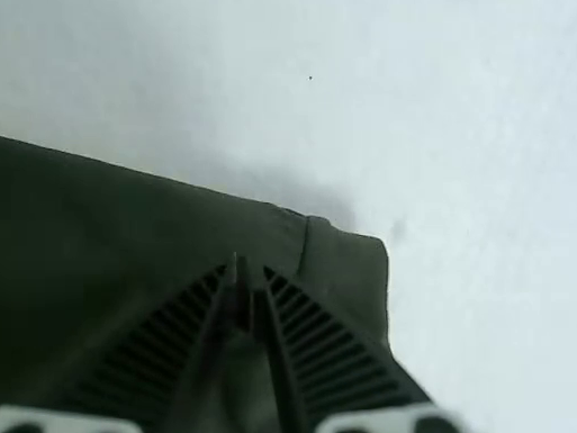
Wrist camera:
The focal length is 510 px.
Estimate depth: point <95, 38>. Report lengths in centimeters.
=> About 15.5 centimeters.
Give me the range from the camera to point <322, 53>. Report lengths in centimeters.
=> Looks like 16.0 centimeters.
Give me the depth of point <88, 36>. Report lengths in centimeters.
=> The depth is 15.5 centimeters.
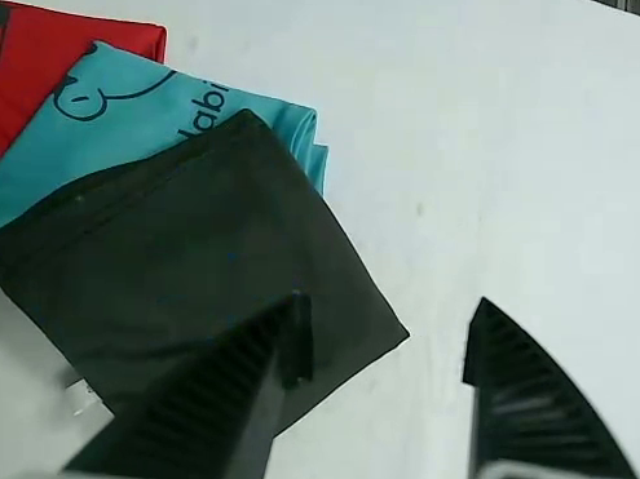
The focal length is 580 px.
Estimate depth: point <428, 30>. Report lengths in centimeters.
=> About 42.6 centimeters.
Give me the range from the camera to point <414, 138>. Report lengths in centimeters.
=> Looks like 39.6 centimeters.
Give me the depth of point <180, 70>. Report lengths in centimeters.
=> The depth is 39.2 centimeters.
